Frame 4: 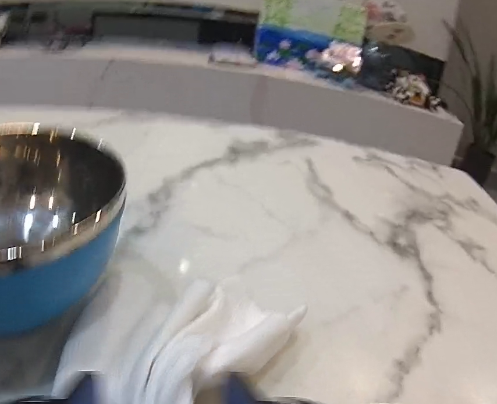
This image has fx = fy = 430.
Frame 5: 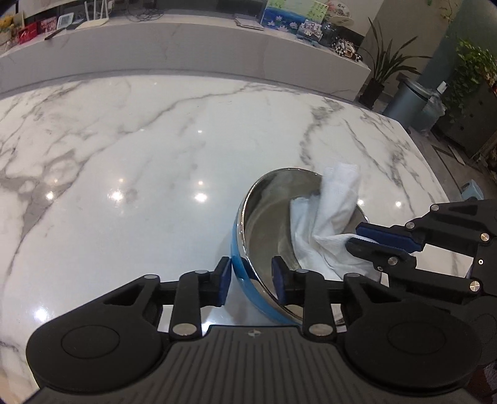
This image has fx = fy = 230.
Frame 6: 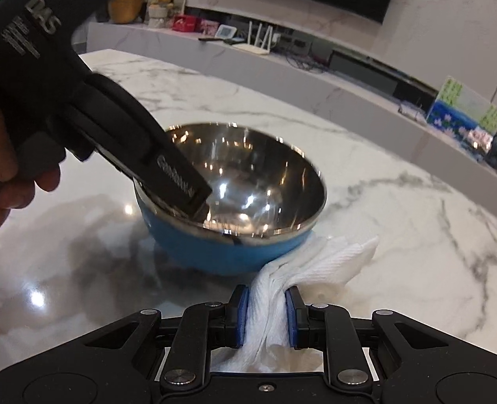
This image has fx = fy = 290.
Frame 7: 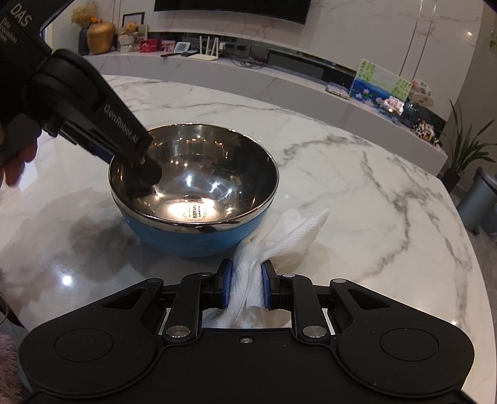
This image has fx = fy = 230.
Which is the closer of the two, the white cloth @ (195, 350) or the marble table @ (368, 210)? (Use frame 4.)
the white cloth
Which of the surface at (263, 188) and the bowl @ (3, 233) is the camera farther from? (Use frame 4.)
the surface at (263, 188)
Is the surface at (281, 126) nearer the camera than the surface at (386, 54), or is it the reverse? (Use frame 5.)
the surface at (281, 126)
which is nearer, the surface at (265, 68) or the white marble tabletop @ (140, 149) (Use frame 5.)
the white marble tabletop @ (140, 149)
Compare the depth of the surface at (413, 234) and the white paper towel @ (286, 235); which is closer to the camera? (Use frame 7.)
the white paper towel @ (286, 235)
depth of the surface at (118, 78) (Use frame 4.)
1337 mm
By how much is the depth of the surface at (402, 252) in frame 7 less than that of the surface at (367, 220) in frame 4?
127 mm
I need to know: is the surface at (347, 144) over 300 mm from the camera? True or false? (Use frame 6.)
true
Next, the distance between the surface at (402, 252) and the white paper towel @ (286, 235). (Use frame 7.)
191 mm
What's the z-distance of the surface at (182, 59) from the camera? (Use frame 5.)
1065 mm
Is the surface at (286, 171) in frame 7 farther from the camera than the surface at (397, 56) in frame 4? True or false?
false
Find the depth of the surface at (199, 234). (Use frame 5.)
219 mm
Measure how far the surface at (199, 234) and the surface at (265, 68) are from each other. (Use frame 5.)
1303 mm
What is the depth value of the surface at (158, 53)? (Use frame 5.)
999 mm
